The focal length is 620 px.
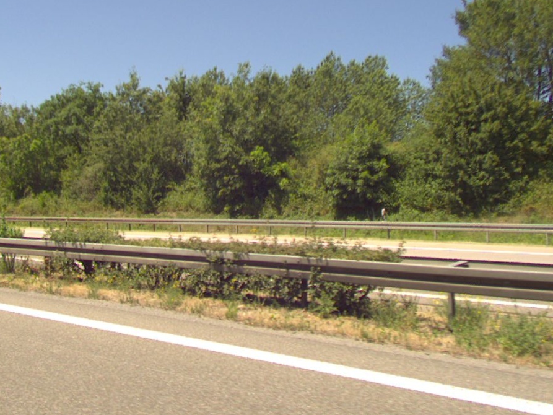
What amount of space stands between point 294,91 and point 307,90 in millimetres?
1262

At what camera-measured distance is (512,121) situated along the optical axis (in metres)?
30.0

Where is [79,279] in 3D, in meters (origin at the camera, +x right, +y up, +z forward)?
(-3.87, -1.37, 11.75)

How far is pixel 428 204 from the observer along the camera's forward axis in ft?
103

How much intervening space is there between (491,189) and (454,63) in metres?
8.21

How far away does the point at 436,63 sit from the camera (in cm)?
3743

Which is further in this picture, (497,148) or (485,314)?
(497,148)

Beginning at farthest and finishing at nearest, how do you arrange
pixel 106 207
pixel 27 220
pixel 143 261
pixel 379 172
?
pixel 27 220, pixel 106 207, pixel 379 172, pixel 143 261

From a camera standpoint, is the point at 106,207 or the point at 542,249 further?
the point at 106,207

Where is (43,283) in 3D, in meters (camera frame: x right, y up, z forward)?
(-4.27, -1.36, 10.85)

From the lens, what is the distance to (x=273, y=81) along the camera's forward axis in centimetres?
3780

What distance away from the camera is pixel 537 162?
103 ft

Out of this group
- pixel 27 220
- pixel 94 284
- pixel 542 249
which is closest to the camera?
pixel 94 284

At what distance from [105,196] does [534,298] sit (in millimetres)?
39497

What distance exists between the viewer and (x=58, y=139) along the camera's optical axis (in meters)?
49.4

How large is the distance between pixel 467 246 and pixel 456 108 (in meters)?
9.34

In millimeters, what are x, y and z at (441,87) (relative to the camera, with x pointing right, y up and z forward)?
(8841, 6392, 35470)

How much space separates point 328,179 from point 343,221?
8.05 ft

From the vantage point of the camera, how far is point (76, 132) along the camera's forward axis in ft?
158

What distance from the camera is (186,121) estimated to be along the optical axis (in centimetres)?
4468

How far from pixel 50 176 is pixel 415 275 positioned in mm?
44825

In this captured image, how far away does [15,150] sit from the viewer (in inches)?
1995
